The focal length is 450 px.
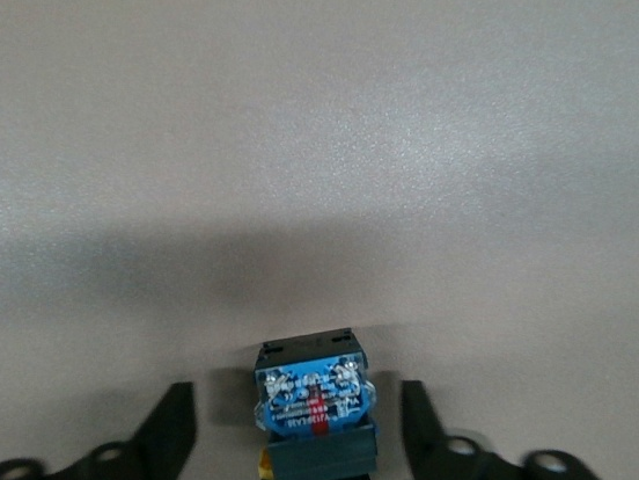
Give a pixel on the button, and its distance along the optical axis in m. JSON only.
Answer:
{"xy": [309, 411], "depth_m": 0.136}

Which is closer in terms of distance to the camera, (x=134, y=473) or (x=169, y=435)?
(x=134, y=473)

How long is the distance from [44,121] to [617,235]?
205 mm

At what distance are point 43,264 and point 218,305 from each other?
0.063m

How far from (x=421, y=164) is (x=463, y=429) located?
0.098m

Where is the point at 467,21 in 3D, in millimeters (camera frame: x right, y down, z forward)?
(51, -75, 151)

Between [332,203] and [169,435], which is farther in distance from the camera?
[332,203]

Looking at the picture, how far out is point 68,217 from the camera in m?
0.156

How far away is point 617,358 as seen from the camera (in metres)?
0.161

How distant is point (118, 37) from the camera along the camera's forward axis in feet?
0.496

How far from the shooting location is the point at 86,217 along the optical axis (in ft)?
0.511

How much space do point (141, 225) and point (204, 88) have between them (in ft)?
0.170

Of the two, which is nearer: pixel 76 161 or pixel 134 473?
pixel 134 473

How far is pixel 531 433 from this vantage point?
6.43 inches

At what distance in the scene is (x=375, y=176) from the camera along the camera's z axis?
0.155m

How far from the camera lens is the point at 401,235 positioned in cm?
15.7

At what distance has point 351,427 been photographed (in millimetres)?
136

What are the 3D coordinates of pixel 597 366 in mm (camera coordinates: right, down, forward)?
(102, 46, 161)
